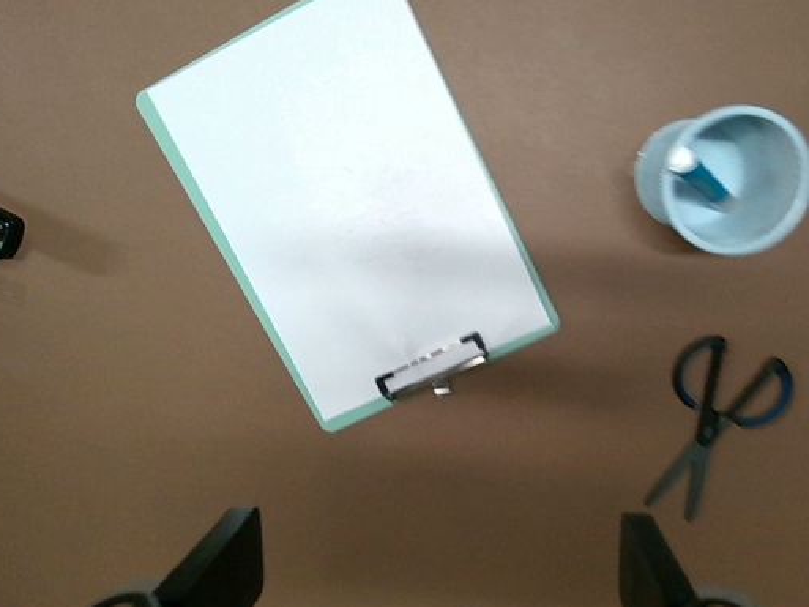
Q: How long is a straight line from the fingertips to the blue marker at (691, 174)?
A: About 30.0 cm
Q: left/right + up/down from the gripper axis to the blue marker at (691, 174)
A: Right 14.3 cm; up 11.7 cm
